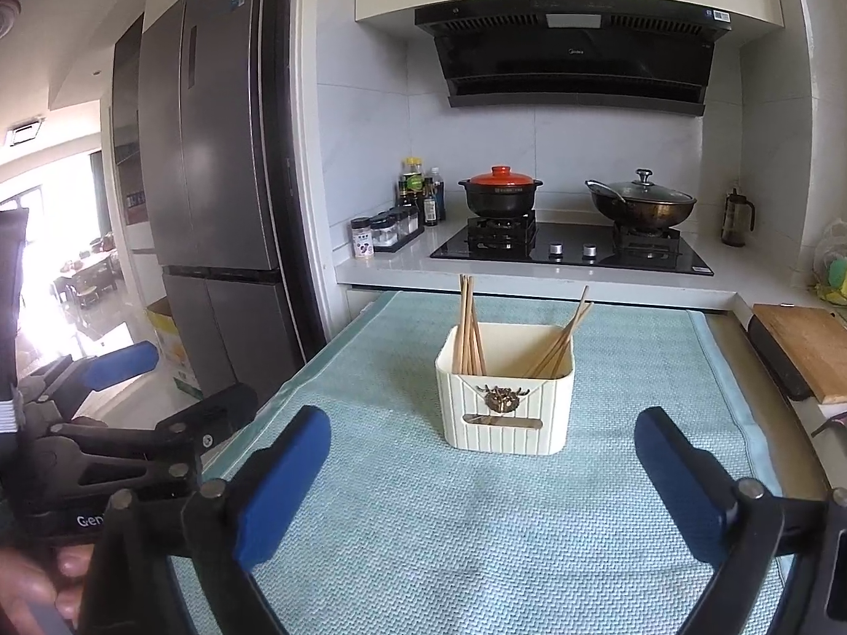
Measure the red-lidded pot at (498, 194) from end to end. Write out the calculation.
Physical size ~ 20.1 cm
Endpoints: (466, 192), (535, 192)
Size in the image = 535 - 466 = 69 px
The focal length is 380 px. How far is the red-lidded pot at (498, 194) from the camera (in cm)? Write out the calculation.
Depth = focal length * physical size / size in the image = 380 * 20.1 / 69 = 110.7 cm
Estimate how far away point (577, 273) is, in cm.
86.1
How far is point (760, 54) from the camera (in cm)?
76.1
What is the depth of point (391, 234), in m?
1.07
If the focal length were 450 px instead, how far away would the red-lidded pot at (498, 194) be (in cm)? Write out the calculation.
Depth = focal length * physical size / size in the image = 450 * 20.1 / 69 = 131.1 cm
